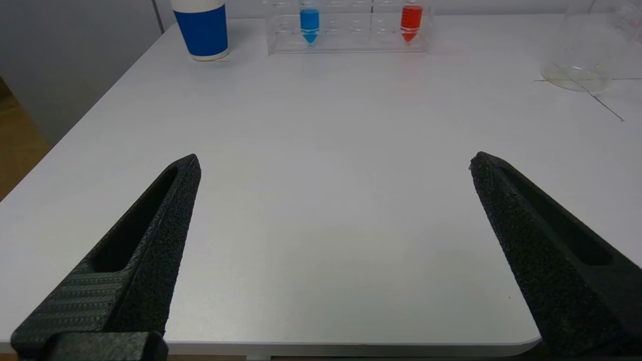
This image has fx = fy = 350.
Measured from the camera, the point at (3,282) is 9 inches away.
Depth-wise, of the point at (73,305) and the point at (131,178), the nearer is the point at (73,305).
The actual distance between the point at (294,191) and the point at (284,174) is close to 1 inch.
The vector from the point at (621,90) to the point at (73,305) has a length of 22 inches.
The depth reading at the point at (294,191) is 12 inches.
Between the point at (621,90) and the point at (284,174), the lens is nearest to the point at (284,174).
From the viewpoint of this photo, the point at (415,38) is 20 inches away.
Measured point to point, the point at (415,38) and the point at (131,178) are 17 inches apart.
